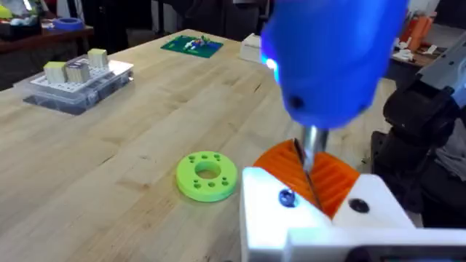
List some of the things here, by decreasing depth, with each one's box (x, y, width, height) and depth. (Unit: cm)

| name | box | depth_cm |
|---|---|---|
| blue tape roll | [52, 17, 32, 14] | 128.5 |
| white box | [240, 33, 21, 30] | 82.7 |
| small yellow-topped block | [87, 49, 21, 19] | 56.7 |
| small yellow-topped block | [44, 61, 23, 23] | 48.9 |
| clear plastic organizer box | [14, 55, 119, 60] | 48.0 |
| lime green ring | [176, 151, 61, 51] | 35.3 |
| blue electric screwdriver | [261, 0, 146, 174] | 8.4 |

